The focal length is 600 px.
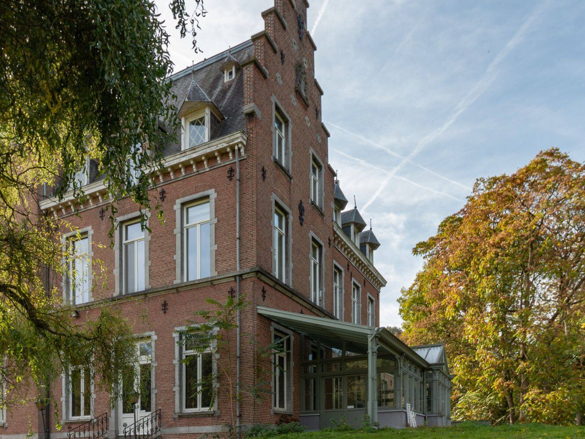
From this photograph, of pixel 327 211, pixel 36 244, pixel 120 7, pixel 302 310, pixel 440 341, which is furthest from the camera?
pixel 440 341

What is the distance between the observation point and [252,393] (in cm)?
1502

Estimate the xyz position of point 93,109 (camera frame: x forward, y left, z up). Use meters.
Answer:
(7.73, 2.60, 1.44)

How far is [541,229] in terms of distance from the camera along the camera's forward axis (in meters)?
21.9

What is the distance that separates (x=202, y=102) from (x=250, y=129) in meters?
1.82

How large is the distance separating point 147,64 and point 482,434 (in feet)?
33.7

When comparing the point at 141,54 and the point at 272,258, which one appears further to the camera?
the point at 272,258

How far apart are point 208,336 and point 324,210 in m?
8.53

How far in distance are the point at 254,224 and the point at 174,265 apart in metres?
2.88

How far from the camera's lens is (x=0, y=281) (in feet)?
28.7

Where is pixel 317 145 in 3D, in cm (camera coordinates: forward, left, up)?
(2246, -94, 276)

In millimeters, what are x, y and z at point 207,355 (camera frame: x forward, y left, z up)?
(16168, 2298, -3669)

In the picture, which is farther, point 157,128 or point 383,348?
point 383,348

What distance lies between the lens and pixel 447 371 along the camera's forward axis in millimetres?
26275

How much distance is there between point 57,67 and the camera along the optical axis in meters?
7.55

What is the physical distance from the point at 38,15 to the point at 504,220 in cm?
1856

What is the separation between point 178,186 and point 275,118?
12.4 ft

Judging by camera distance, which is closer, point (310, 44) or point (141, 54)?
point (141, 54)

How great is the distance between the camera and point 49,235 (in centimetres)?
974

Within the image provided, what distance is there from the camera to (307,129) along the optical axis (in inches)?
846

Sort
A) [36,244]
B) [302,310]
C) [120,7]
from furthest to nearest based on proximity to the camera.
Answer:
[302,310], [36,244], [120,7]

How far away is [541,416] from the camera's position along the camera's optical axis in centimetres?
2135

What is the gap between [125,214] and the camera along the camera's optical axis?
1872 cm
